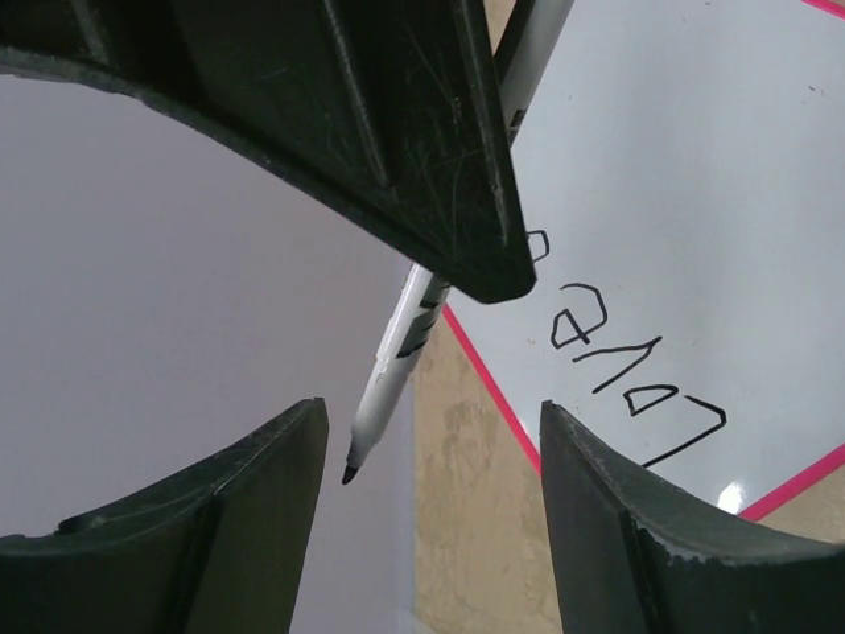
Distance from the fingertips to the marker: 1.4 inches.
The lateral shift required before the jaws line up with the whiteboard at pixel column 765, row 157 is 6.5 inches to the right.
Measured from the camera, the whiteboard at pixel column 765, row 157 is 11.5 inches away.
